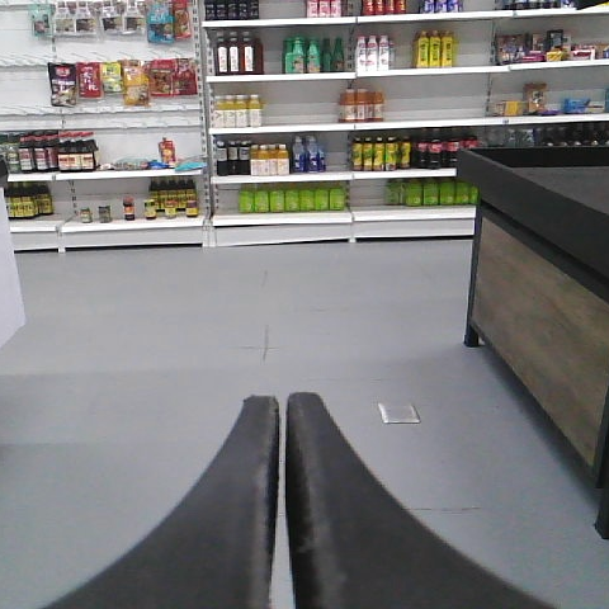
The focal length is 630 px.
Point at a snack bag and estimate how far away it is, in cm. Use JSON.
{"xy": [60, 72], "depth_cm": 392.8}
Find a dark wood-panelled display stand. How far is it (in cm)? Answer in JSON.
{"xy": [576, 294], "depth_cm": 152.0}
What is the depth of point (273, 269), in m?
3.460
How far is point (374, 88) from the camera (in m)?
3.967
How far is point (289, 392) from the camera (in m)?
2.129
